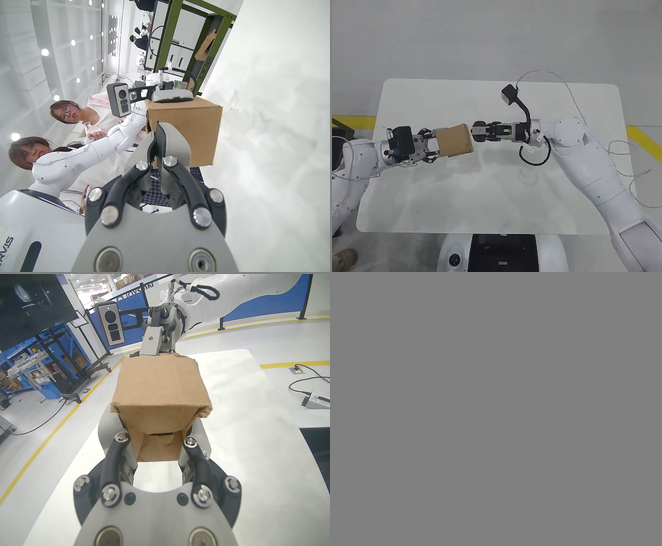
Going straight from the carton at (160, 387) to pixel (252, 516) covers 27.1 cm.
The camera is separated from the carton at (160, 387) by 8.4 cm.
The 3D distance between the bench at (245, 428) and pixel (102, 367) comes to 275.6 cm.
From the lens, pixel (131, 402) is about 7.6 cm away.
